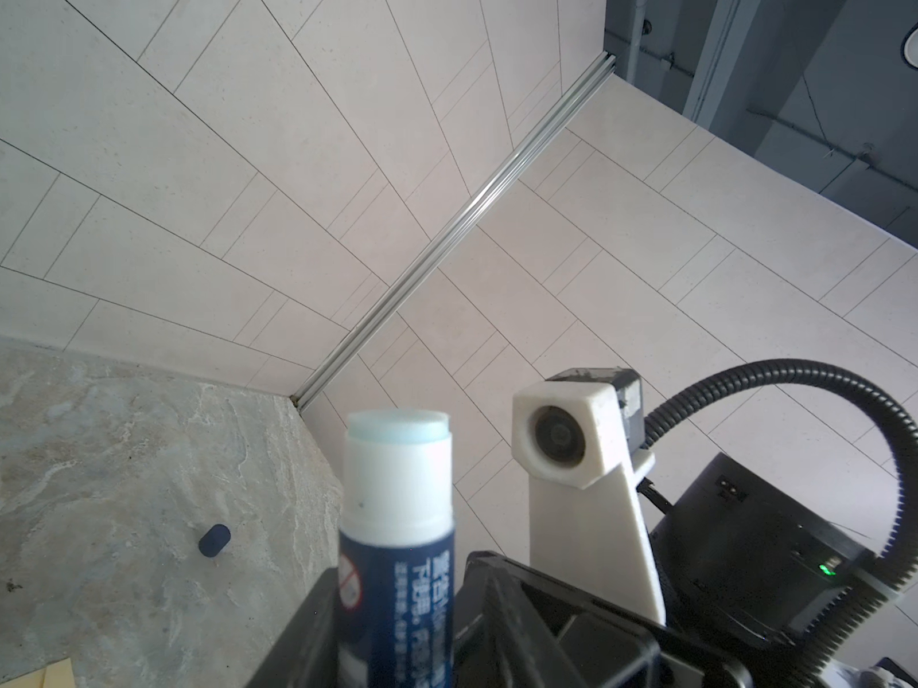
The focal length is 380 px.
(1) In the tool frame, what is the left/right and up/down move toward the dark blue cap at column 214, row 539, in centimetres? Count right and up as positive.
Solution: (-22.7, -27.9)
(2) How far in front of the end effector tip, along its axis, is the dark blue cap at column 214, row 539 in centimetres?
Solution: 25.6
